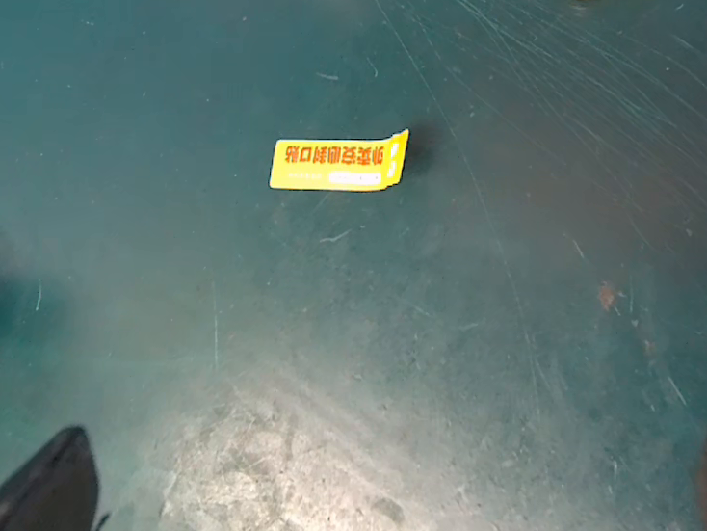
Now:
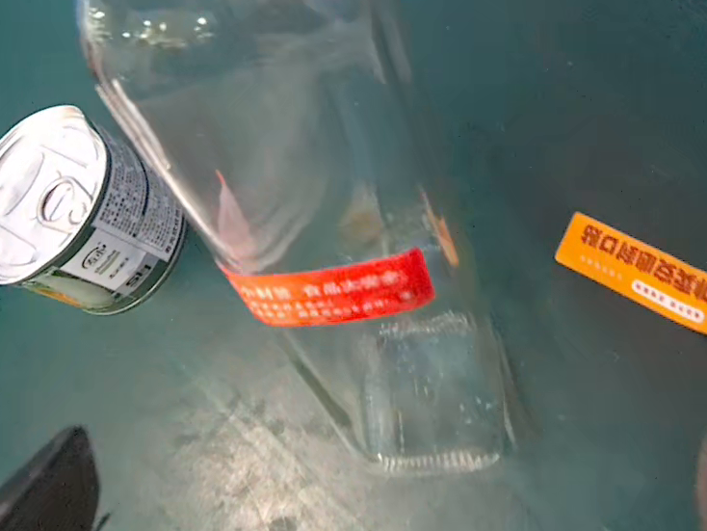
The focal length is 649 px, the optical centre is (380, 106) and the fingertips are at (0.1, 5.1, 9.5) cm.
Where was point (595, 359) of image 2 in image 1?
[319, 250]
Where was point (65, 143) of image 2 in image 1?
out of view
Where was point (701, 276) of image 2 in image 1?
[373, 145]
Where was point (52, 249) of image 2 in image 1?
out of view
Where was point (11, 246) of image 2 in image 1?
out of view
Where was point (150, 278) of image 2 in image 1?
out of view
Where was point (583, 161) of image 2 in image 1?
[274, 97]
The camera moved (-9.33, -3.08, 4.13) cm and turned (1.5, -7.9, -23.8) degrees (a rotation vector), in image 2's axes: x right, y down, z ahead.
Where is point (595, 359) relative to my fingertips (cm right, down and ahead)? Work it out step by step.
In image 1: (319, 250)
Lens distortion: small
Without the rotation = (319, 250) rotated by (-1.5, 7.9, 23.8) degrees = (350, 247)
Disparity in x = 350 - 595 = -245 px
Pixels from centre = 350 - 380 = -30 px
Depth = (focal length * move right - pixels from centre * move ahead) / disparity = (649 * (-9.33) - (-30) * 4.13) / (-245) = (-6055.17 - (-123.9)) / (-245) = -5931.27 / (-245) = 24.2 cm
Right of the camera ~ 8.0 cm
Down from the camera ~ 8.8 cm
Offset = (right, down, depth) - fingertips = (8.0, 8.8, 24.2) - (0.1, 5.1, 9.5) = (7.9, 3.7, 14.7) cm
Between the fingers? no
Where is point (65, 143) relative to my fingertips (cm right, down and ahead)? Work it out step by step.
In image 1: out of view, so can't triangulate
Depth by eye ~ 30.5 cm
Right of the camera = (x - centre x) * depth / focal length = (65 - 380) * 30.5 / 649 = -14.8 cm
Down from the camera = (y - centre y) * depth / focal length = (143 - 106) * 30.5 / 649 = 1.7 cm
Offset = (right, down, depth) - fingertips = (-14.8, 1.7, 30.5) - (0.1, 5.1, 9.5) = (-14.9, -3.4, 21.0) cm
Between the fingers? no
